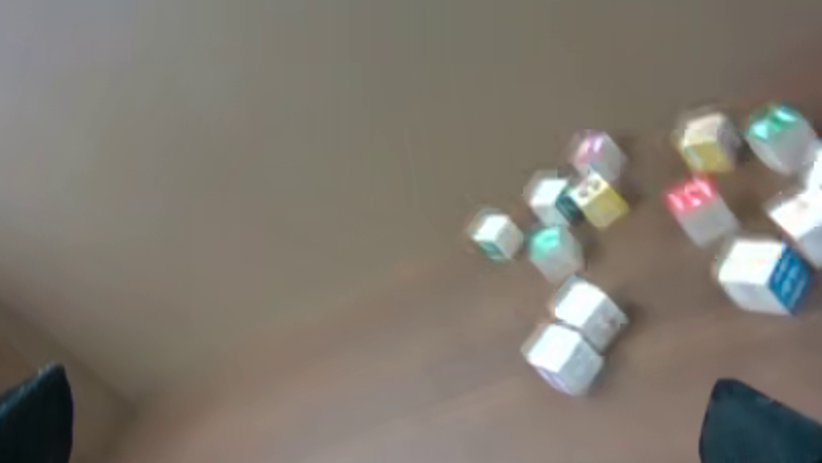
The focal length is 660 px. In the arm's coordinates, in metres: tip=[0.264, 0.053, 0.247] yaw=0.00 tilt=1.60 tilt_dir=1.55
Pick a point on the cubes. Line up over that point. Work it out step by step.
Cubes: at (705, 213)
Going straight down, the gripper lands: below the picture
Gap right in the picture ≈ 0.080 m
Gap up in the picture ≈ 0.321 m
Picture right, in the arm's axes = (cos(yaw), sin(yaw)) = (cos(0.00), sin(0.00)) = (1.000, 0.000)
Picture up, in the arm's axes = (-sin(yaw), cos(yaw)) = (0.000, 1.000)
Move = gap right × picture right + gap up × picture up = 0.080 × (1.000, 0.000) + 0.321 × (0.000, 1.000) = (0.080, 0.321) m
Goal = tip + move = (0.264, 0.053) + (0.080, 0.321) = (0.344, 0.374) m
Length of the move = √(0.080² + 0.321²) = 0.331 m
Already lined up (within 0.02 m)? 0.331 ≥ 0.02, so no
